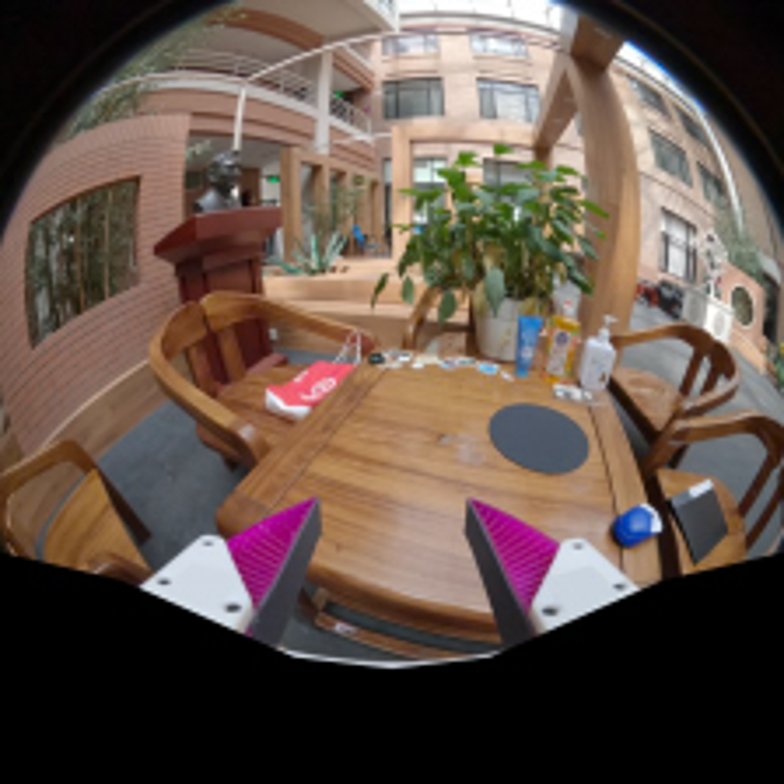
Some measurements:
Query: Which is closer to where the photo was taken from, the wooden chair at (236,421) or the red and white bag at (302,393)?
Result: the wooden chair
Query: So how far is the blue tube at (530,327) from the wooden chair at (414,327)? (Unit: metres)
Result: approx 0.531m
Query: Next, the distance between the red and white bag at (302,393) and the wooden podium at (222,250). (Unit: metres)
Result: Somewhere around 1.061m.
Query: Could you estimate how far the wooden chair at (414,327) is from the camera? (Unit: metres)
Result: Close to 1.152m.
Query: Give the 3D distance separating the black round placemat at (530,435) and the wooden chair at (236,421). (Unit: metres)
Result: They're about 0.605m apart.
